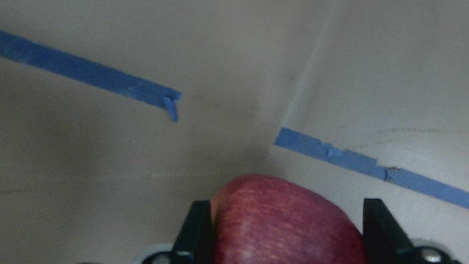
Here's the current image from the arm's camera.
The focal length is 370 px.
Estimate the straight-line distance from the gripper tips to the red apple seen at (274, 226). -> approximately 2.5 cm
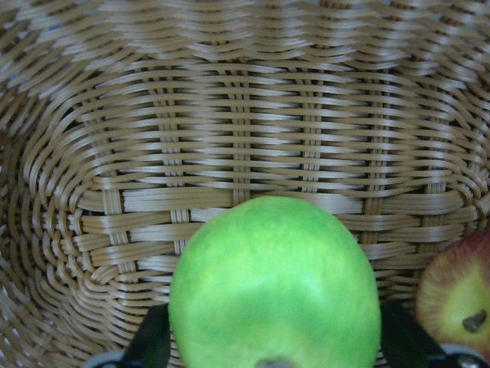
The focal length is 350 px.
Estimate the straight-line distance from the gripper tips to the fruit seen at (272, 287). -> approximately 4.8 cm
